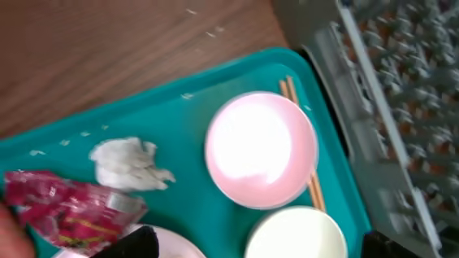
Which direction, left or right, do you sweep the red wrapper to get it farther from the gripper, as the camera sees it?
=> left
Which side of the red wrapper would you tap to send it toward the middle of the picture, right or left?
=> left
